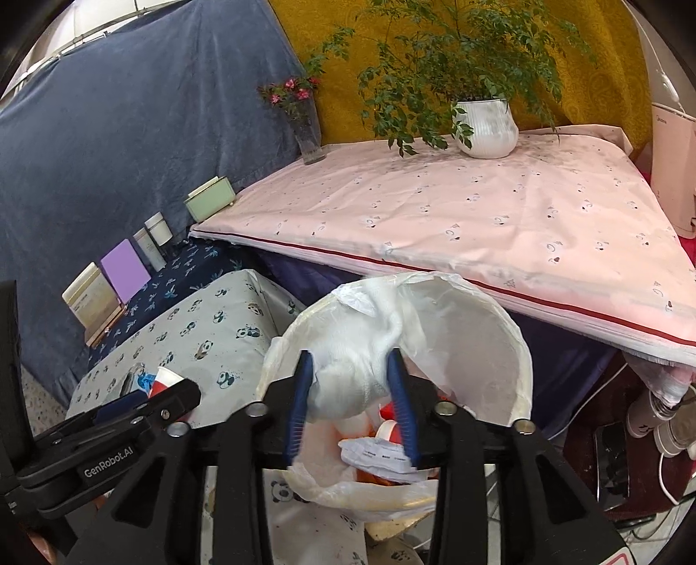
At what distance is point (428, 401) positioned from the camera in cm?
8.4

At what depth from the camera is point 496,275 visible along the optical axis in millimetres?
230

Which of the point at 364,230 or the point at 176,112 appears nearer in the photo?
the point at 364,230

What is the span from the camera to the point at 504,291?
0.737ft

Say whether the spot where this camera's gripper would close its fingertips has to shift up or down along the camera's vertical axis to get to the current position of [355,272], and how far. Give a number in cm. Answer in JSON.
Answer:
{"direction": "up", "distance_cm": 6.3}

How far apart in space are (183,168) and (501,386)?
3.970 ft

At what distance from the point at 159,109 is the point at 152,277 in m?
0.694

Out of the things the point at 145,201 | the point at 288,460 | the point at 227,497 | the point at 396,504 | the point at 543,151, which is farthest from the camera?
the point at 145,201

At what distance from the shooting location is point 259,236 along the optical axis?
51.9 centimetres

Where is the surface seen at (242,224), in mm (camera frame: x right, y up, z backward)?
(-255, 160, -589)

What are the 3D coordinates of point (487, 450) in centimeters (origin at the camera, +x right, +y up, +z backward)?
(4.1, -4.7, -6.2)

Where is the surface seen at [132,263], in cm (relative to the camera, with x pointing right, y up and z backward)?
(-87.2, 11.4, -81.5)

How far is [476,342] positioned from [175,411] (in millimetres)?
279

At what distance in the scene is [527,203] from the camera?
0.308m

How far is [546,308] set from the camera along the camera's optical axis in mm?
196

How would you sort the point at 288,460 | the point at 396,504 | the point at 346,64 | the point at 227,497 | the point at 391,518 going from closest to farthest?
the point at 227,497
the point at 288,460
the point at 396,504
the point at 391,518
the point at 346,64

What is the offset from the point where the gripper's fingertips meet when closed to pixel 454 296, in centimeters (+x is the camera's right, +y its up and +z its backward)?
(10.8, 3.2, -13.8)

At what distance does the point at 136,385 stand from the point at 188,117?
102.1 centimetres

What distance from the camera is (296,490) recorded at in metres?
0.154

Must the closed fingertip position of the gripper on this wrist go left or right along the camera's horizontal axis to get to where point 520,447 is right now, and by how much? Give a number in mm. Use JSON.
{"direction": "right", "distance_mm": 48}

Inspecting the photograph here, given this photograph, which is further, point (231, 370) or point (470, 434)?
point (231, 370)

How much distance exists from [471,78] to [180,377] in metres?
0.786

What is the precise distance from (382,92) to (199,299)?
59.3 centimetres

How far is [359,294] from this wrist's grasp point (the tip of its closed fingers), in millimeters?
186

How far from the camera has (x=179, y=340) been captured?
1.272 feet

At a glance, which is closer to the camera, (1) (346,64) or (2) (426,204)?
(2) (426,204)

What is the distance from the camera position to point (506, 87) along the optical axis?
294 mm
